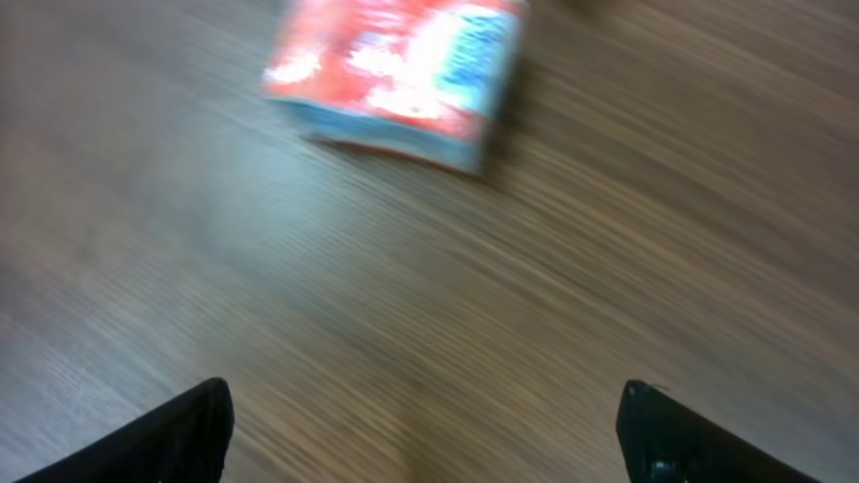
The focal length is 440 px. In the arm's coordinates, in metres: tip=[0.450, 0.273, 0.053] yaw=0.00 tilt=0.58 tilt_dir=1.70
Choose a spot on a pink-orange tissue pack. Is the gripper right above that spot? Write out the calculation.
Pink-orange tissue pack: at (385, 75)
Going straight down, the gripper lands at: (439, 363)
Offset right in the picture ≈ -0.016 m
Offset up in the picture ≈ 0.093 m
Picture right, in the arm's axes = (cos(yaw), sin(yaw)) = (cos(0.00), sin(0.00)) = (1.000, 0.000)
Picture up, in the arm's axes = (-sin(yaw), cos(yaw)) = (0.000, 1.000)
Move = offset right × picture right + offset up × picture up = -0.016 × (1.000, 0.000) + 0.093 × (0.000, 1.000) = (-0.016, 0.093) m
Goal = tip + move = (0.450, 0.273) + (-0.016, 0.093) = (0.434, 0.366) m
Distance to move = √((-0.016)² + 0.093²) = 0.094 m
Lined up (within 0.02 m)? 0.094 ≥ 0.02, so no
